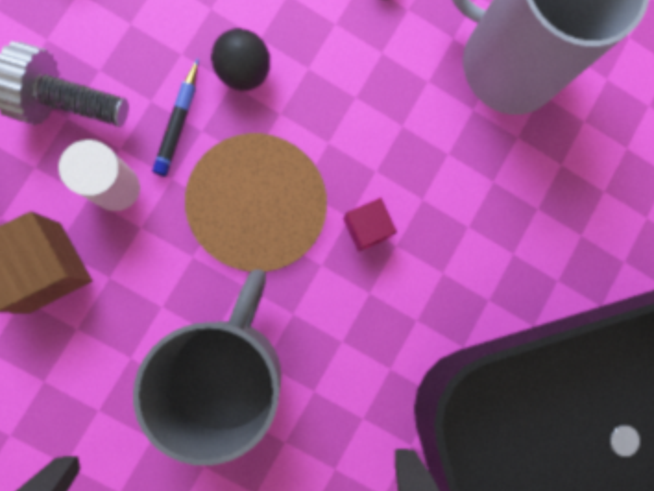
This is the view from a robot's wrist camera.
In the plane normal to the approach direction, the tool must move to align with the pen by 7.8cm left and 8.2cm up.
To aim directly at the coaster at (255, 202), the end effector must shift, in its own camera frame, up.
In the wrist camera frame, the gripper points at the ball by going up.
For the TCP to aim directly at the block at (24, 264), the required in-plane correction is 15.3cm left and 0.9cm up.
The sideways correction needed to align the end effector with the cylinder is 11.0cm left.
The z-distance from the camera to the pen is 37.9cm.
